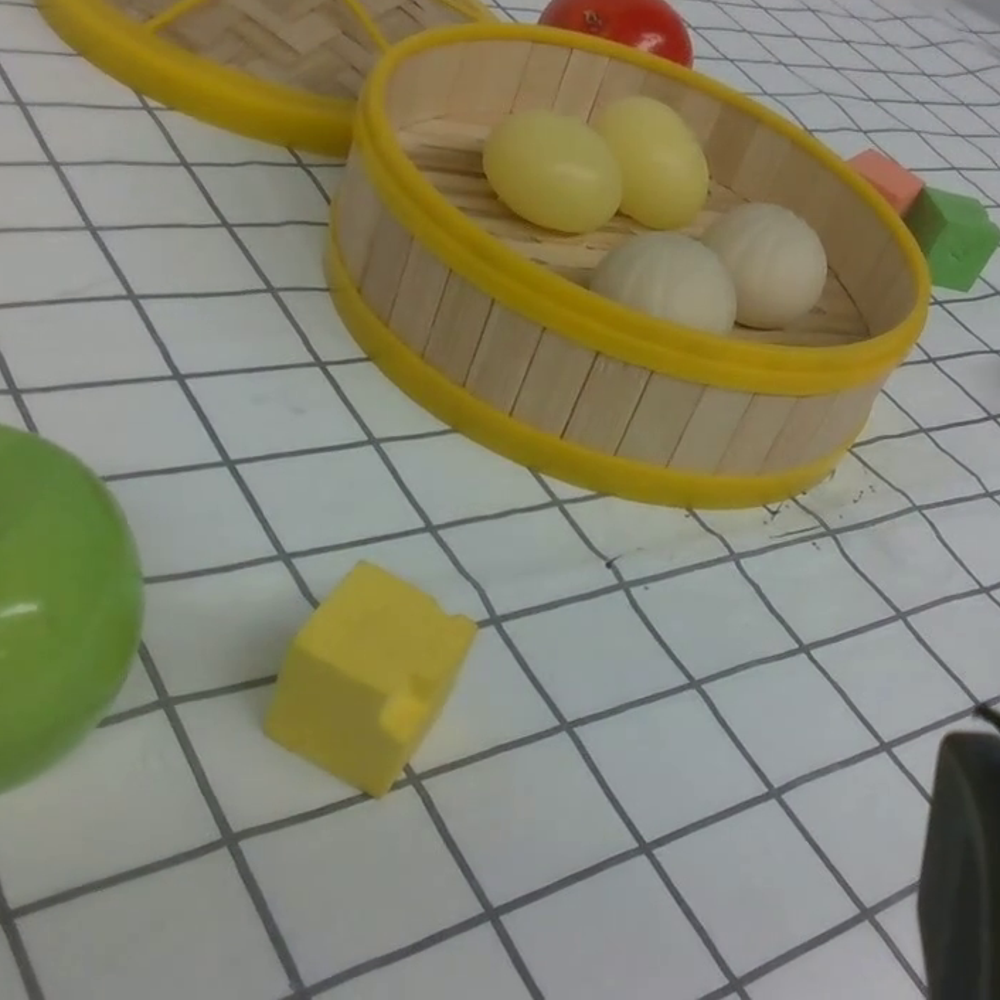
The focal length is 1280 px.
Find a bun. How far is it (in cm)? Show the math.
Location: (553, 172)
Edge pixels: (482, 155), (622, 187)
Size in the image = sqrt((622 - 482)^2 + (187 - 155)^2) = 144 px
Actual size: about 5.2 cm
Depth = focal length * actual size / size in the image = 1280 * 5.2 / 144 = 46.2 cm
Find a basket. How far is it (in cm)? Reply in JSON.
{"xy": [581, 384], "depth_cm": 40.1}
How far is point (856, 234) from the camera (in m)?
0.528
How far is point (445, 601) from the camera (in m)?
0.365
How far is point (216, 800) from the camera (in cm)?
29.5
